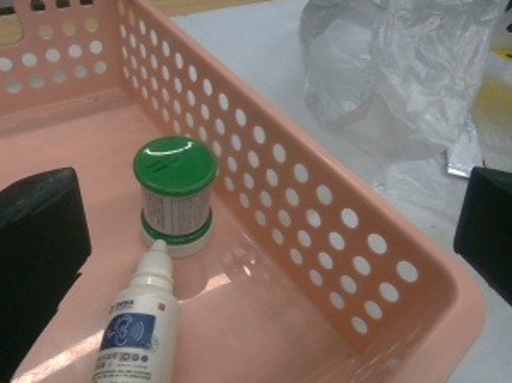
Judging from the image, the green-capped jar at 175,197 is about 6cm long.
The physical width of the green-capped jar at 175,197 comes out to 3cm.
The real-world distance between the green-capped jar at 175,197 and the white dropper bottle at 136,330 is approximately 6cm.
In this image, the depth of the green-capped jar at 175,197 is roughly 17cm.
